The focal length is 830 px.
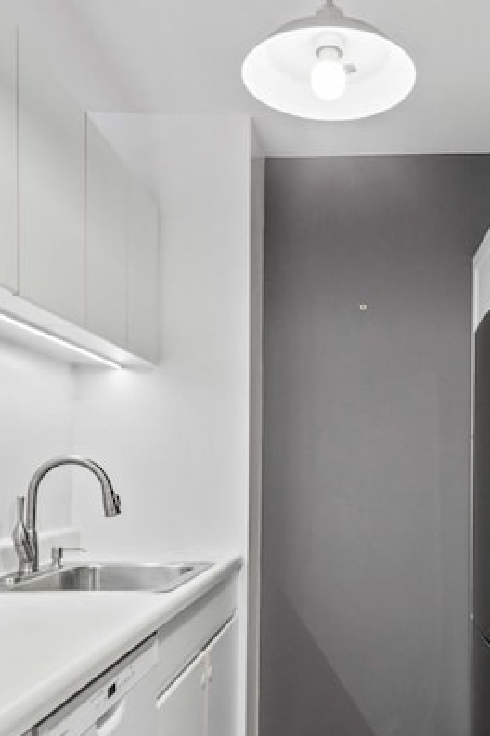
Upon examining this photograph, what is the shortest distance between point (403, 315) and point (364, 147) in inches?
27.5

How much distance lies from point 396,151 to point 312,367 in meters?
0.96

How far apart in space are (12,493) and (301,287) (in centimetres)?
147

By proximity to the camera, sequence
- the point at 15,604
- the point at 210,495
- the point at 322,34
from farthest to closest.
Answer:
the point at 210,495 → the point at 15,604 → the point at 322,34

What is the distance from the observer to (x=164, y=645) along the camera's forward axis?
1.95m

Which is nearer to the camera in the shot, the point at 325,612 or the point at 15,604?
the point at 15,604

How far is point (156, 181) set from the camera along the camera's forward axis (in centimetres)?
334

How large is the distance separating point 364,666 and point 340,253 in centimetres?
173

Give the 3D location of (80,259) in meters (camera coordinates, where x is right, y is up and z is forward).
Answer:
(-0.44, 0.29, 2.43)

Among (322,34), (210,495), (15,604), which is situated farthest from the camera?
(210,495)

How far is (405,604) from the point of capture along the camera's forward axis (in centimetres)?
333

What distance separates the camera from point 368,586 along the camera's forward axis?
337cm

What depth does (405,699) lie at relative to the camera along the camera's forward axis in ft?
10.8

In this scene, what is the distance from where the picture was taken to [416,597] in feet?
10.9

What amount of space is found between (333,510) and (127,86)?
1.77 metres

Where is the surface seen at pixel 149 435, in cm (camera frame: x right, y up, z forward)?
(-35, -27, 322)

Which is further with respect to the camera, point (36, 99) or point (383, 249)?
point (383, 249)

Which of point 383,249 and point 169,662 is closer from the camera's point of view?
point 169,662

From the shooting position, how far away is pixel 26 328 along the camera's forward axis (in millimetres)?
2484

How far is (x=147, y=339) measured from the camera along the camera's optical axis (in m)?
3.07

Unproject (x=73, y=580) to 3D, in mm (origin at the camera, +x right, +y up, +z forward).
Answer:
(-557, -713, 2793)

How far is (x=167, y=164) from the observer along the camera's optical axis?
333 centimetres

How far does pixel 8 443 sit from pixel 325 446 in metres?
1.30
